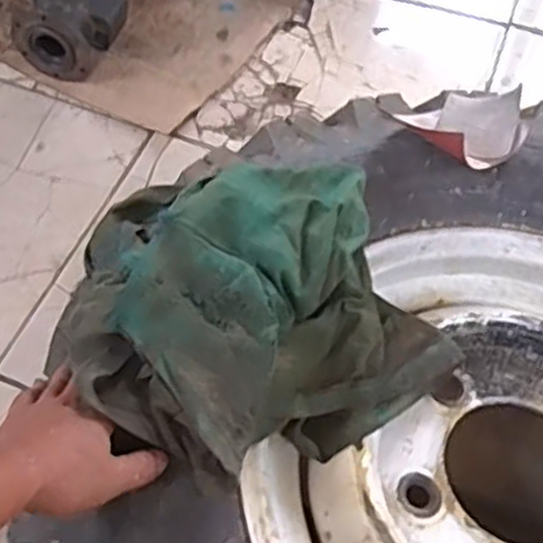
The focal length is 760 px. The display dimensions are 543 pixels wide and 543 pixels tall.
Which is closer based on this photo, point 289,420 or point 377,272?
point 289,420

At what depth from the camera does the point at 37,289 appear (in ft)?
2.887

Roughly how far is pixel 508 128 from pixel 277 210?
256 mm

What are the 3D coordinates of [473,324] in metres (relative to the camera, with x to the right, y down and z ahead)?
(0.176, 0.045, 0.698)

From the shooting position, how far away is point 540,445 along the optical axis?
2.618 feet

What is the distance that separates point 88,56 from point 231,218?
21.77 inches

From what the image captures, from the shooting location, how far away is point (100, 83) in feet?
3.461

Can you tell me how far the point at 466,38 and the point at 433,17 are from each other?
0.223ft

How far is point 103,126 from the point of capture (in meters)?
1.025

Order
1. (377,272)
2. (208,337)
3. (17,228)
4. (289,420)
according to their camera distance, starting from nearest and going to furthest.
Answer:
(208,337), (289,420), (377,272), (17,228)

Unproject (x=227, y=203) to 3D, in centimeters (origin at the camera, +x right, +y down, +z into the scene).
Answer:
(-3.5, -5.5, 60.9)

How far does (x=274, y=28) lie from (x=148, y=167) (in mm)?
334

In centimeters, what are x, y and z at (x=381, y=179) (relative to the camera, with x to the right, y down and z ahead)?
(10.3, -8.8, 73.2)

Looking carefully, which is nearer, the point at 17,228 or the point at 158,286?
the point at 158,286

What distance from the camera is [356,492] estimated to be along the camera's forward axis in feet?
2.018

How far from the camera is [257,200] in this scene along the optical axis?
0.625m

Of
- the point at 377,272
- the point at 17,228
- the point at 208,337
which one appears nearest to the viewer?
the point at 208,337

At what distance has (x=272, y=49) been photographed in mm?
1127

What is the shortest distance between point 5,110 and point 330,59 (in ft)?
1.570

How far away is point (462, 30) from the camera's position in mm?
1169

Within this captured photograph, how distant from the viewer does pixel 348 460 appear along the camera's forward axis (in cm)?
62.8

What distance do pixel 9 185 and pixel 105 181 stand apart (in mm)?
125

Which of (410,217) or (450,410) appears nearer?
(450,410)
